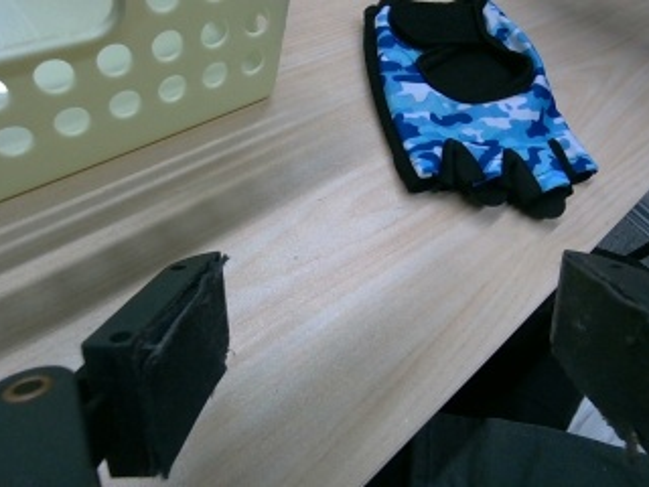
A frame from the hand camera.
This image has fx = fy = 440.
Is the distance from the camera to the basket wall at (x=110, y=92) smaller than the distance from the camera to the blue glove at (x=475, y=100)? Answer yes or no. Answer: Yes.
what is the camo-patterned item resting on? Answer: the camo glove is lying on the table.
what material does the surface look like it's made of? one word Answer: wood
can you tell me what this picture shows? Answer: a wrist camera view of a light wood-look table with a blue camo fingerless glove and part of a pale yellow plastic basket, with dark gripper jaws at the bottom corners.
